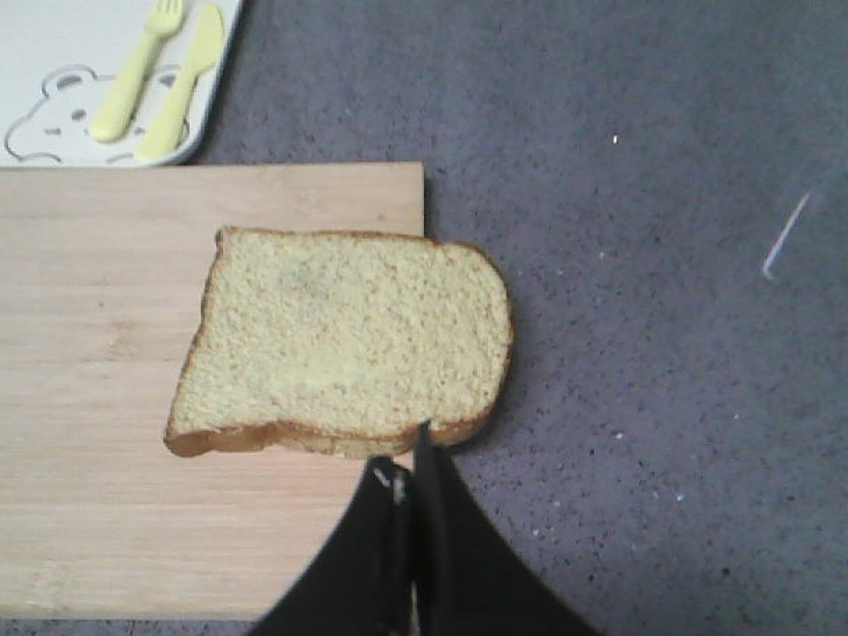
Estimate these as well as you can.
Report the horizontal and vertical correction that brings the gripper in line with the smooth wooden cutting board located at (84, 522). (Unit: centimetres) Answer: Left 13.0cm / down 10.4cm.
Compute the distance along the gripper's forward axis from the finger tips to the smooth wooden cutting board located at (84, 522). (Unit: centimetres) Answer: 13.4cm.
